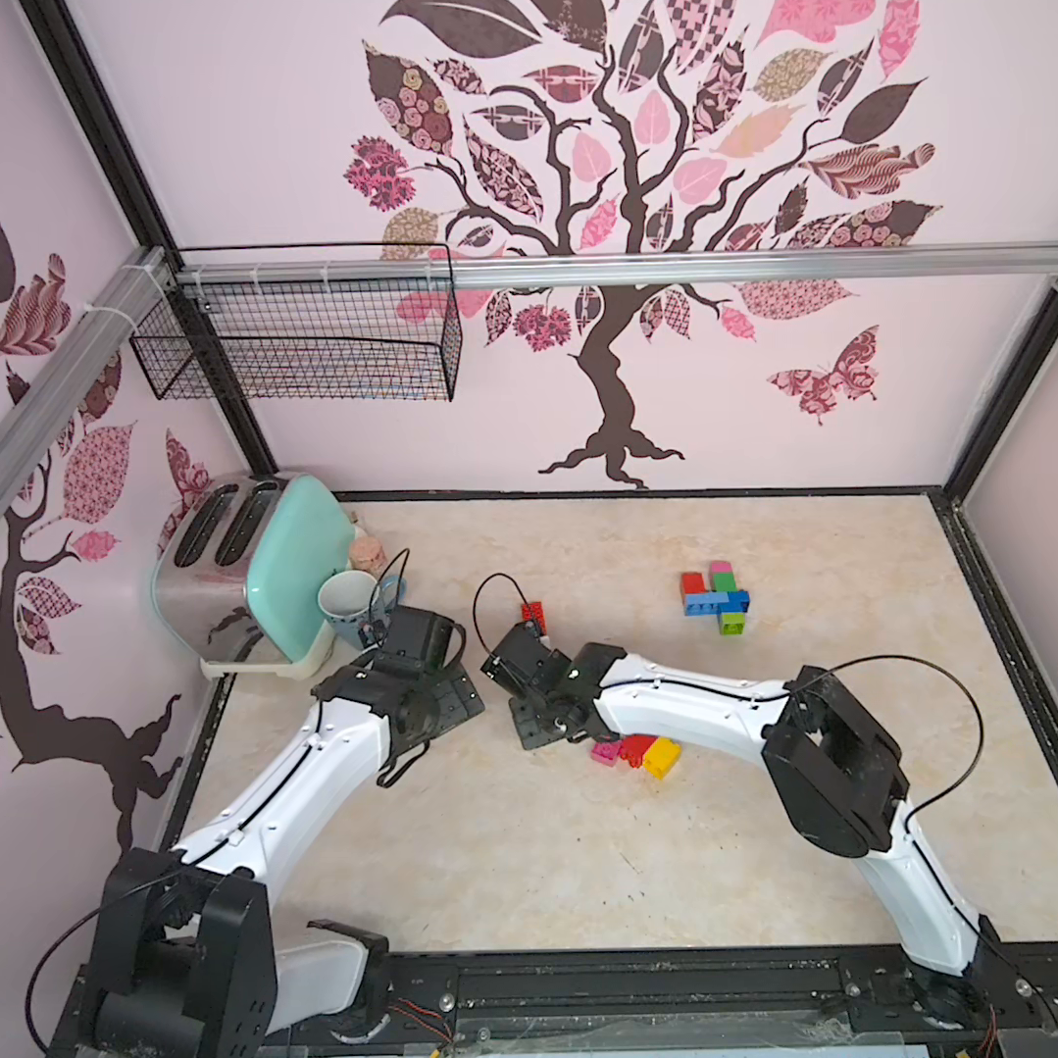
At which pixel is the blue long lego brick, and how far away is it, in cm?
(717, 602), 105.7 cm
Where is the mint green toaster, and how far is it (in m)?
(238, 571), 0.894 m
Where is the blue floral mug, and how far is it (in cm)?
(355, 598), 100.6 cm
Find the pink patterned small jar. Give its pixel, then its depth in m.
(366, 554), 1.010 m
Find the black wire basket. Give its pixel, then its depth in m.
(381, 323), 0.960 m
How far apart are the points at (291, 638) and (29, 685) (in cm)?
28.2
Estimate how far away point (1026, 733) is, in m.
0.955
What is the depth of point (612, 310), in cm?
102.8
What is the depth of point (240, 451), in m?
1.141
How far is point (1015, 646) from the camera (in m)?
1.094
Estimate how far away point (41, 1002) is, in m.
0.404
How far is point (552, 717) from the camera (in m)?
0.681
